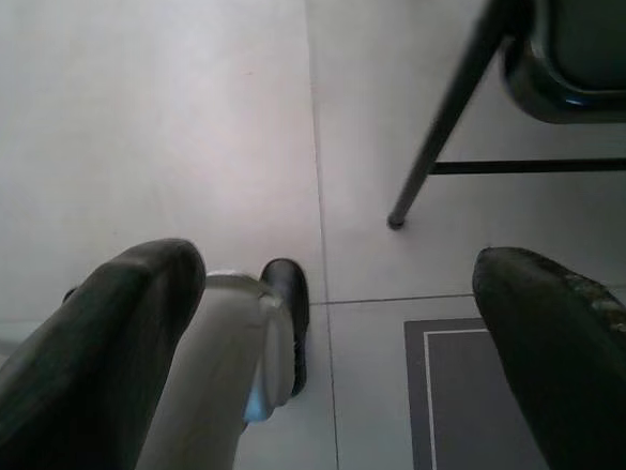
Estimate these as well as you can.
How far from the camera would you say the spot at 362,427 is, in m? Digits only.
0.638
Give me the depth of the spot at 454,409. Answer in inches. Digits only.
24.6
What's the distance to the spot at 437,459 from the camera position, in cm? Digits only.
62.2
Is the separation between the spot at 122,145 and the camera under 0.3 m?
No
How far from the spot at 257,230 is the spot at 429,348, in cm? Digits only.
30.3
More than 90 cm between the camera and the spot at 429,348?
No
